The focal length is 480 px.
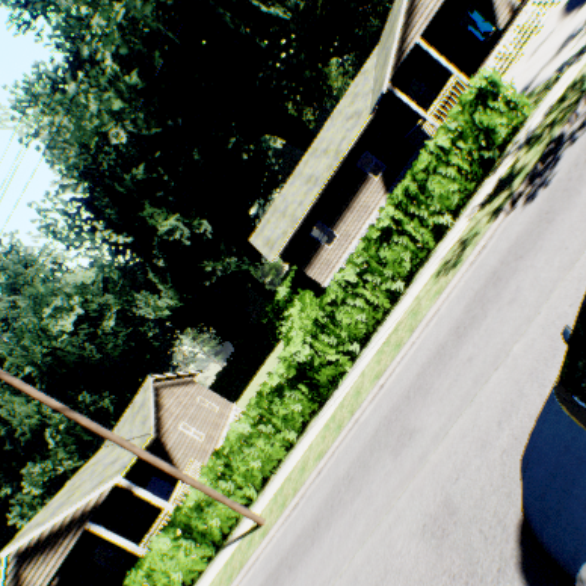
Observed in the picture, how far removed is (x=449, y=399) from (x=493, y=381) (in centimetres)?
113

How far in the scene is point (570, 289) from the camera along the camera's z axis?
6.81 meters

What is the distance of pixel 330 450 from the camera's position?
1204 centimetres

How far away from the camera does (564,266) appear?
7.39 metres

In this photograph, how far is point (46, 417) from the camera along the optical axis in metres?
60.2

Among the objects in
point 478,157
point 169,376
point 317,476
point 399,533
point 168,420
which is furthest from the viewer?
point 169,376

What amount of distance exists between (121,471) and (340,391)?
11.4 m

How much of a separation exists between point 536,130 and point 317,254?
1820cm

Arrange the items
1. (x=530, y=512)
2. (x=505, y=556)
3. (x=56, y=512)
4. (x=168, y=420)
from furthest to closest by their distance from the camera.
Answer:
(x=168, y=420)
(x=56, y=512)
(x=505, y=556)
(x=530, y=512)

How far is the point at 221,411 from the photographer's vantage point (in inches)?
1327

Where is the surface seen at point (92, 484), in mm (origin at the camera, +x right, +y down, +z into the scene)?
(-8899, 8739, 22213)

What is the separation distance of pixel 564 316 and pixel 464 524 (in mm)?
3238

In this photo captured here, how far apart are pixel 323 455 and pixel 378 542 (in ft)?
16.6

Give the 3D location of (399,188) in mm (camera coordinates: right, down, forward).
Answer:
(3412, -3210, 15266)

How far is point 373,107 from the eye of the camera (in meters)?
26.6

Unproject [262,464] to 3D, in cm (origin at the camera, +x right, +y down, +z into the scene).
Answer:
(-99, 583, 1598)

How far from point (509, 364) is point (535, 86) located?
1379cm

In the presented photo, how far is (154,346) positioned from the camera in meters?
65.6

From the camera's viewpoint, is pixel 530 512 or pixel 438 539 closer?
pixel 530 512

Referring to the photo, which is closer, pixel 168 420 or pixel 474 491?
pixel 474 491

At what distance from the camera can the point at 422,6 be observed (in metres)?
24.2

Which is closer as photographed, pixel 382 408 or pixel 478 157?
pixel 382 408

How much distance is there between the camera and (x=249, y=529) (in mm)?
14371
